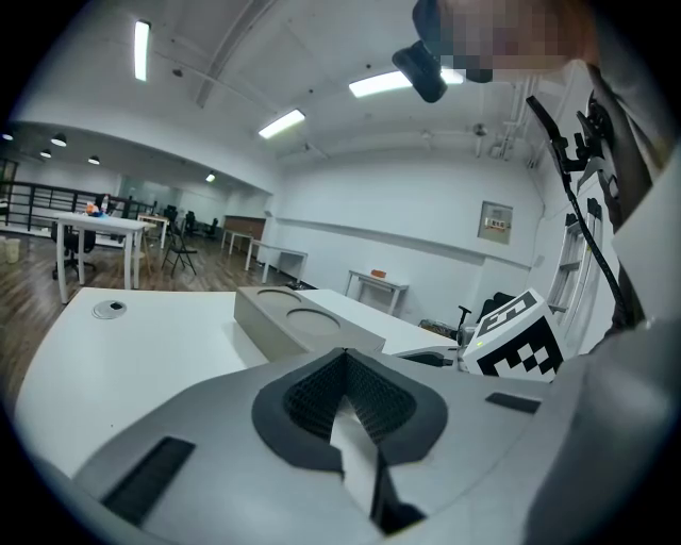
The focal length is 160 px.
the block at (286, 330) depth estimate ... 0.18 metres.
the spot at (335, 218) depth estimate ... 3.13 metres.
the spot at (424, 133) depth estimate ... 1.75 metres.
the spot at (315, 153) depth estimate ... 3.31 metres.
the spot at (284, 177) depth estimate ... 4.21 metres.
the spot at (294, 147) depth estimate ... 3.39 metres.
